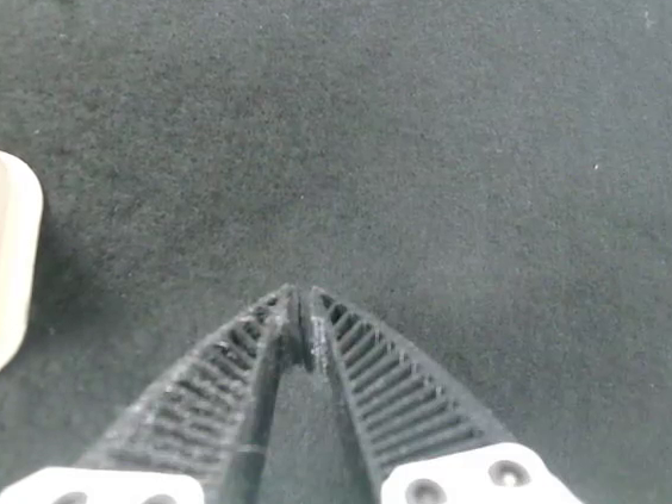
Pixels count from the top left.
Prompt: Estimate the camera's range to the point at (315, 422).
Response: approx. 16 centimetres

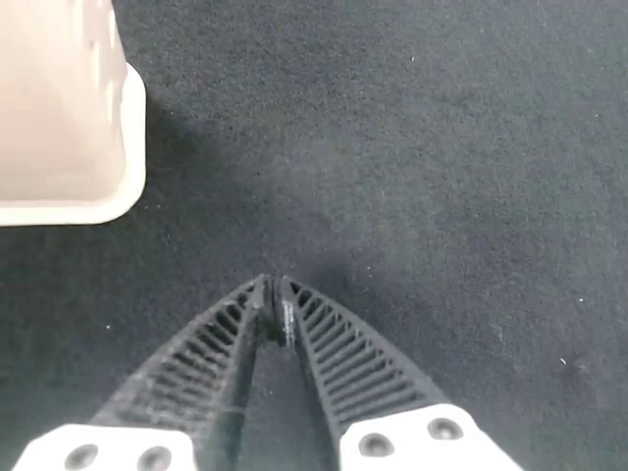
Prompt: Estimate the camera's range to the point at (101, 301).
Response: approx. 15 centimetres

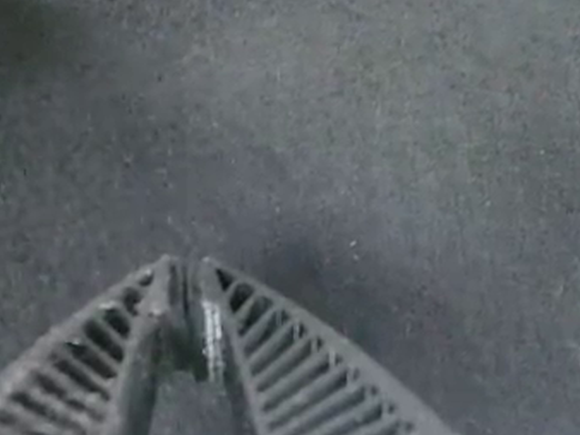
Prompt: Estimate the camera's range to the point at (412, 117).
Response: approx. 19 centimetres

